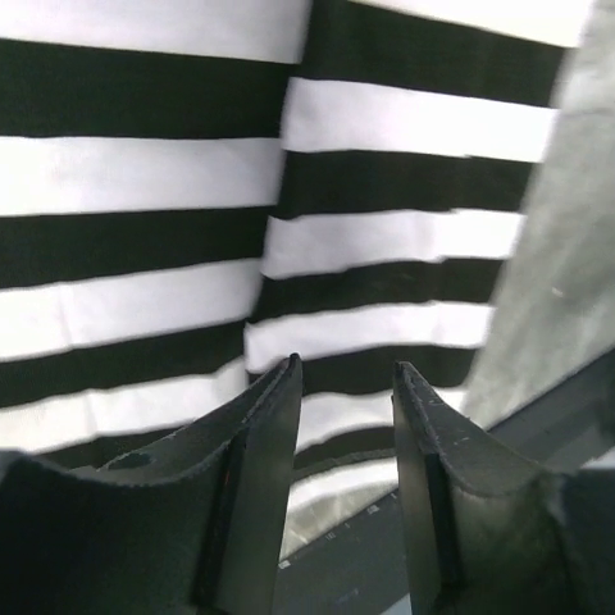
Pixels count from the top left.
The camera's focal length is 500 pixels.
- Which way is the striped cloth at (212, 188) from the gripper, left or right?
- Left
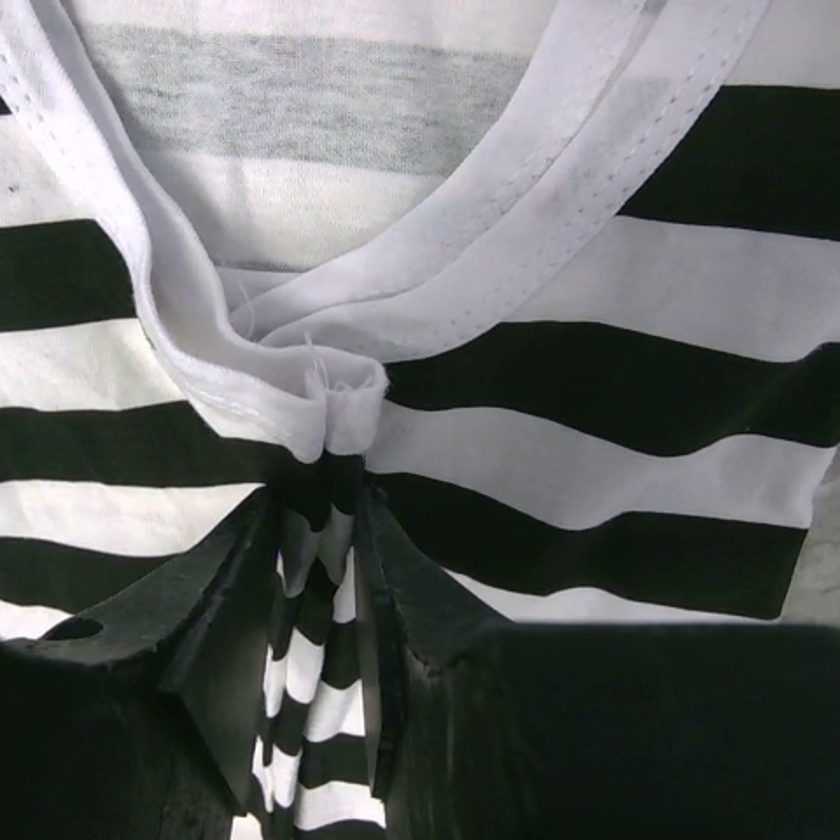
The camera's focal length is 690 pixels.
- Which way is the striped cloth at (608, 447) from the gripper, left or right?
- Right
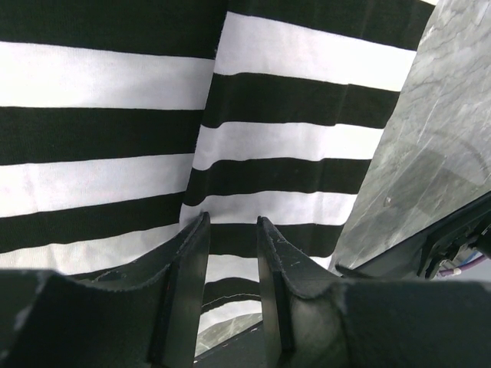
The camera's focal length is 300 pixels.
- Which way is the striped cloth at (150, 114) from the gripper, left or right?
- Left
